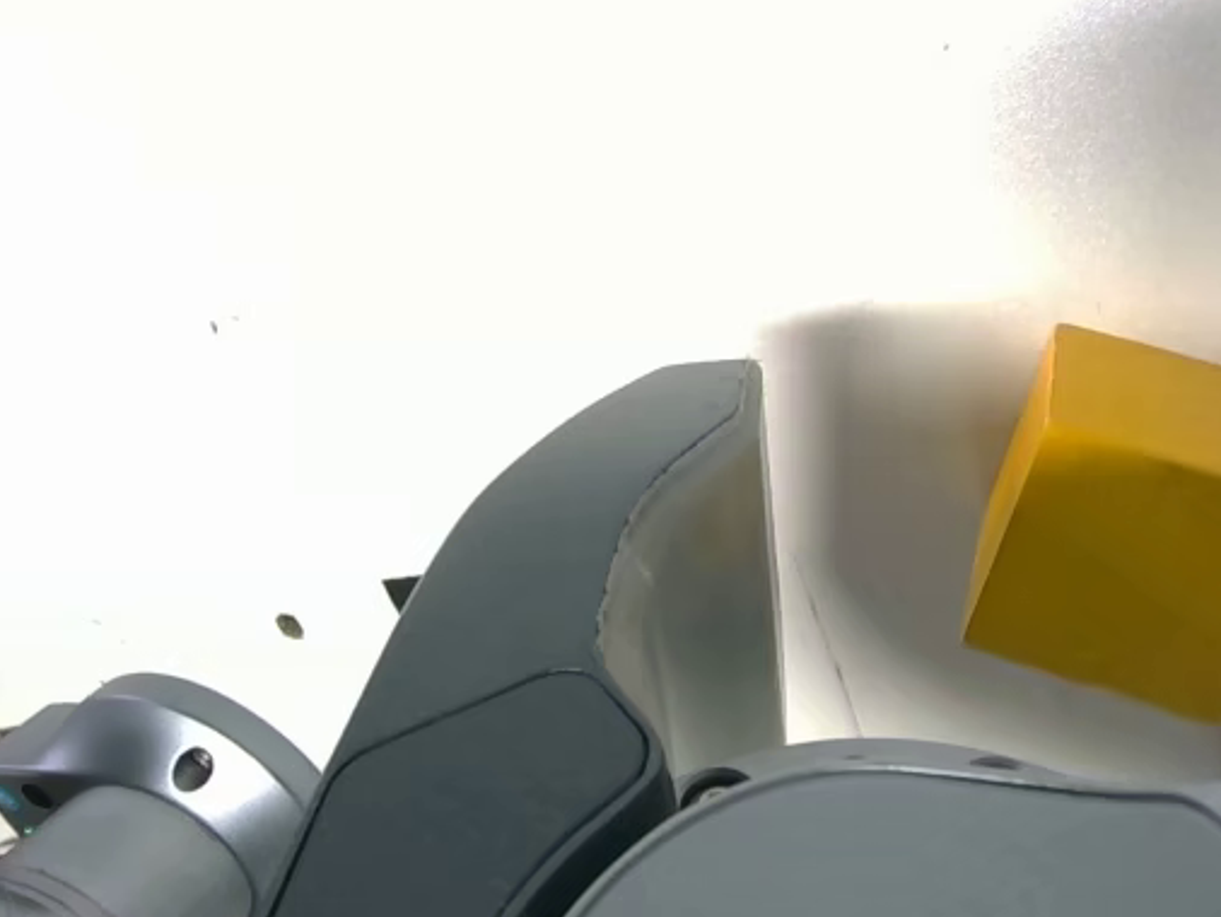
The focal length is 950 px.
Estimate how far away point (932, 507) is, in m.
0.182
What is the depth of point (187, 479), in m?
0.243
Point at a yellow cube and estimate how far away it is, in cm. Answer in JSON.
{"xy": [1169, 510], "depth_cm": 12.6}
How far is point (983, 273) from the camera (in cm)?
15.8
